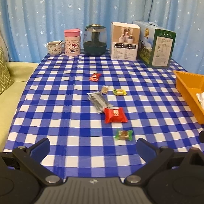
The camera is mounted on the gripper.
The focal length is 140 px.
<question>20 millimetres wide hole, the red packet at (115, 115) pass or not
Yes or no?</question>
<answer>No.</answer>
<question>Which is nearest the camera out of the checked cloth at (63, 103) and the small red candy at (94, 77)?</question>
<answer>The checked cloth, it seems.</answer>
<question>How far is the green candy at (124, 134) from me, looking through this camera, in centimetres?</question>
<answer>The depth is 32.1 centimetres.</answer>
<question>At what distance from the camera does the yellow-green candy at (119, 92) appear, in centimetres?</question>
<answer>Depth: 45.0 centimetres.</answer>
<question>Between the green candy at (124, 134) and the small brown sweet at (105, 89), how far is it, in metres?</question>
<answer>My estimate is 0.188 metres.</answer>
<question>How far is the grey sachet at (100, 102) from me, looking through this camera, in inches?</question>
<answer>Close to 15.5 inches.</answer>
